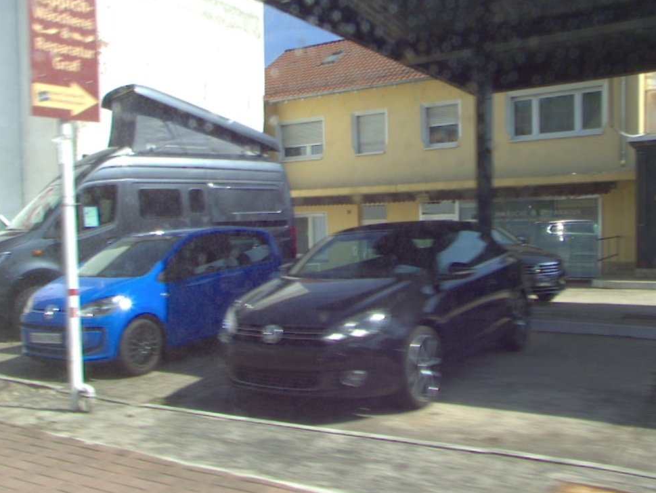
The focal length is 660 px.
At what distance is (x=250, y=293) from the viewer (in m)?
5.52

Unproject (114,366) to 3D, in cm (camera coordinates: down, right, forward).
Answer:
(129, -239, 734)

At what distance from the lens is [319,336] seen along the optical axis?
513 centimetres

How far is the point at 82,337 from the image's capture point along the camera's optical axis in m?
6.93

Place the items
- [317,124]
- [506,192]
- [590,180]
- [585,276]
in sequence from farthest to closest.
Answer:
[317,124] > [506,192] > [590,180] > [585,276]

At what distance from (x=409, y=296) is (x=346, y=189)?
1469 centimetres

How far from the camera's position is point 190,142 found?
12258 millimetres

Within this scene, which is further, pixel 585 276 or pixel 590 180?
pixel 590 180

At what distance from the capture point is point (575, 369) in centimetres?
639

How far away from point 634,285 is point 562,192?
14.6ft

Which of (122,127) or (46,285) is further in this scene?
(122,127)

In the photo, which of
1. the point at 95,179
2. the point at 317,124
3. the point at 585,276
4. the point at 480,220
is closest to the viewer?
the point at 95,179

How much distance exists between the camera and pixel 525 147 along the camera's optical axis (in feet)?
62.5

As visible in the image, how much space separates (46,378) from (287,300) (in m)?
3.20

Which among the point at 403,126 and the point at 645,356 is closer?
the point at 645,356

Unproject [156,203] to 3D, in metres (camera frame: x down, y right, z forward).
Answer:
(-0.72, -2.98, 11.45)

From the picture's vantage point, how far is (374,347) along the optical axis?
584 centimetres

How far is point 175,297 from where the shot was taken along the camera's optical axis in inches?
317

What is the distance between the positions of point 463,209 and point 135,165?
37.9ft

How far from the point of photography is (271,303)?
5341 millimetres

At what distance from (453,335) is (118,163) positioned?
6.54 metres

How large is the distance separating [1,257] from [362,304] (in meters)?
6.68

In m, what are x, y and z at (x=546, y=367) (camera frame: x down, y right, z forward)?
(1.13, 2.13, 6.56)
